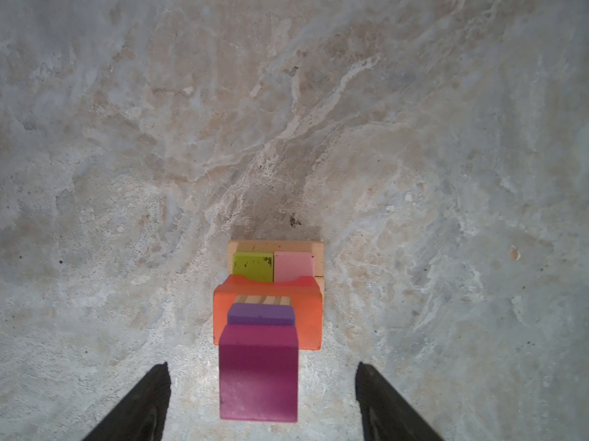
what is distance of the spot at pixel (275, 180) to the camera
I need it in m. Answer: Approx. 0.204 meters.
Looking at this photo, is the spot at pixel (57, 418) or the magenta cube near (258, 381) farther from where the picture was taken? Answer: The spot at pixel (57, 418).
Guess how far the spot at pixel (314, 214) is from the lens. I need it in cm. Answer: Approx. 20.7 centimeters.
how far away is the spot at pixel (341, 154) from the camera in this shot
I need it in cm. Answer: Approx. 20.8 centimeters.
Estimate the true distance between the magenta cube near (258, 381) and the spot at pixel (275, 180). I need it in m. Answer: Approx. 0.142 meters.
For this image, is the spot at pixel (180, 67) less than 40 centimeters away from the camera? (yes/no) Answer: Yes.
